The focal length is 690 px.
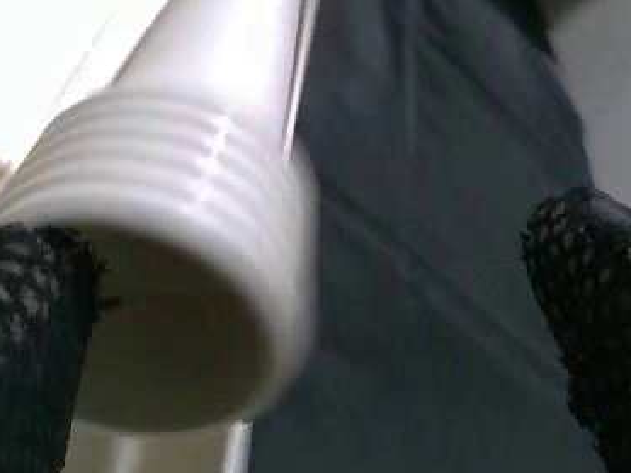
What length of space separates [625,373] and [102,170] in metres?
0.065

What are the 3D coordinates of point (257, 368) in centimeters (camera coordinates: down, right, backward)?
(1.7, -0.8, -9.1)

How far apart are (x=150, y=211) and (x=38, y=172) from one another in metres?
0.020

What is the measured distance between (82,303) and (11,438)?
2.0 cm

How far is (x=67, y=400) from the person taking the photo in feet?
0.246

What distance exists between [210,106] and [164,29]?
42 millimetres

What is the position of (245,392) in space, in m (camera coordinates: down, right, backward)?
(0.020, -0.009, -0.092)

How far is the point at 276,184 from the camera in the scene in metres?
0.100

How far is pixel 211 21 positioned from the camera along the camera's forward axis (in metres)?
0.133

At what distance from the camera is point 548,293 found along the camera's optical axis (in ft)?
0.315

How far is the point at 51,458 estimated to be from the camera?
2.81 inches

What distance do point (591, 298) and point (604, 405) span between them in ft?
0.040

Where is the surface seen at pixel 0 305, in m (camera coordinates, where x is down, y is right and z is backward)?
(0.007, -0.031, -0.067)

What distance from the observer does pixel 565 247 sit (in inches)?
3.66

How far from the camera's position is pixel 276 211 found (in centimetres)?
9.6

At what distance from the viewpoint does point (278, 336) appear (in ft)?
0.292

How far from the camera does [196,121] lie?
0.095m
